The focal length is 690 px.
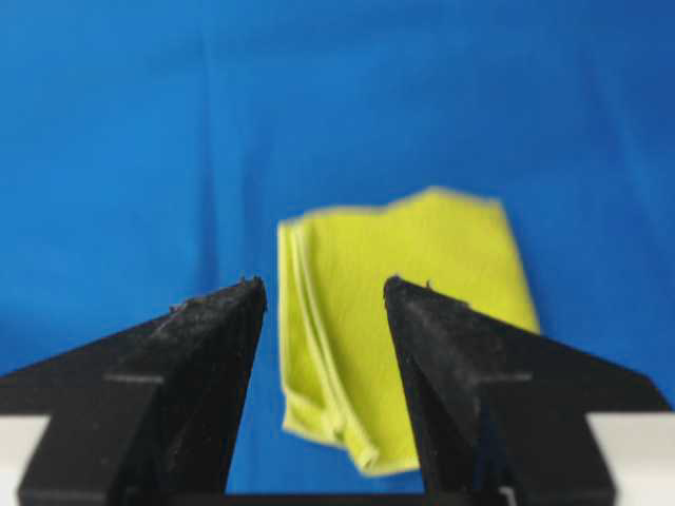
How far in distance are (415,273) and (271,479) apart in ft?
0.467

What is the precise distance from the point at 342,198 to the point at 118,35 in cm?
24.4

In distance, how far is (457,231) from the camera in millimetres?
418

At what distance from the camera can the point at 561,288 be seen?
414 mm

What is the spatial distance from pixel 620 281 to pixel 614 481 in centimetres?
36.5

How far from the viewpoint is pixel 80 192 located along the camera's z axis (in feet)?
1.552

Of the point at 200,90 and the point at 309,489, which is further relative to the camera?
the point at 200,90

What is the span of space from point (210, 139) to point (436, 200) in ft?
0.562

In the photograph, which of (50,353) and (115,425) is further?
(50,353)

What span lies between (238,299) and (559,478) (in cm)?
6.9

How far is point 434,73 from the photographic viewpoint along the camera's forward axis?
50.7 cm

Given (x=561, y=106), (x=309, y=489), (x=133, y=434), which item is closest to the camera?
(x=133, y=434)

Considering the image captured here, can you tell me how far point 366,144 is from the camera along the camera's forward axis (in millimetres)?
477

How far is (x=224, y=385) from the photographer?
12.7 cm

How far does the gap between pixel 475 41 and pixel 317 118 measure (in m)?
0.138

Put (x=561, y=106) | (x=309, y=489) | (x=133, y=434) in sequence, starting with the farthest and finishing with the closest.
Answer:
(x=561, y=106)
(x=309, y=489)
(x=133, y=434)

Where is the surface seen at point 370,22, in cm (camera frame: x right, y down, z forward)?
(2.9, -18.8, 53.6)

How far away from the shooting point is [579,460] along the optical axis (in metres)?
0.078

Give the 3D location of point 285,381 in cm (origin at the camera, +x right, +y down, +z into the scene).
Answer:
(-2.6, 6.5, 37.8)

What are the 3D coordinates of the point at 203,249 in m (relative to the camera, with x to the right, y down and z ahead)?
(-0.084, -0.009, 0.443)

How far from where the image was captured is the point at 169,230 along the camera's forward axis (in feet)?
1.484

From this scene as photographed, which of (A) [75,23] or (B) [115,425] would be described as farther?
(A) [75,23]

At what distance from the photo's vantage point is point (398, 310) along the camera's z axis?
0.467 feet
